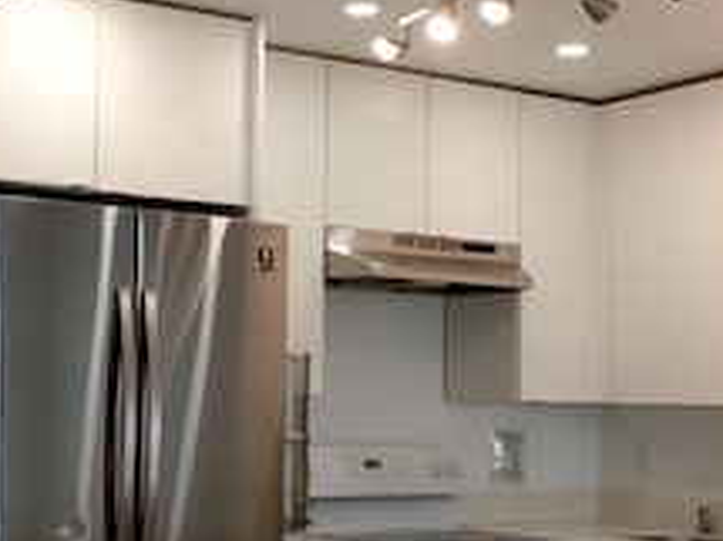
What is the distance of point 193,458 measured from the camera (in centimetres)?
317

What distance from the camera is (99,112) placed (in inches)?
131

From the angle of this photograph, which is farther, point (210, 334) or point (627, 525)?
point (627, 525)

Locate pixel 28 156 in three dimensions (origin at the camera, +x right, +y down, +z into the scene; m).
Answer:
(-0.77, -0.26, 3.22)

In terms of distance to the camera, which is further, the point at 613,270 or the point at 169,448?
the point at 613,270

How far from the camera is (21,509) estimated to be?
9.64 feet

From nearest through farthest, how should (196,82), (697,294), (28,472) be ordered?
(28,472) → (196,82) → (697,294)

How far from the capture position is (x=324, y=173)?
3.99 metres

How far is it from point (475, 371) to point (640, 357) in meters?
0.51

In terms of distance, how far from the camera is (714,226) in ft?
13.9

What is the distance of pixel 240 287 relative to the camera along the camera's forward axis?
3.30 m

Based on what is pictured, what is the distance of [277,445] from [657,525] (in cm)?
184

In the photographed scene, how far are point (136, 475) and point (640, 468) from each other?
7.45 feet

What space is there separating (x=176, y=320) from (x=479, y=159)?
1455 millimetres

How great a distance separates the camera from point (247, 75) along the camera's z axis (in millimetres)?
3611

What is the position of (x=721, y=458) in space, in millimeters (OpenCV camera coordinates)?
(1150, 606, 4549)

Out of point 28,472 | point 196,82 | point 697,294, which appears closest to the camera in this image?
point 28,472

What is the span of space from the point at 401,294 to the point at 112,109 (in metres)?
1.44

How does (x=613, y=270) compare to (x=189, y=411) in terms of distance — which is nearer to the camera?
(x=189, y=411)

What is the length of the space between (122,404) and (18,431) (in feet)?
0.80

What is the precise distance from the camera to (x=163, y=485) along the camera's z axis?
123 inches

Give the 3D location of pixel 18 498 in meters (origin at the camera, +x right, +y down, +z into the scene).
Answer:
(-0.73, 0.49, 2.94)

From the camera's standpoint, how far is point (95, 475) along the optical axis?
3.03 meters
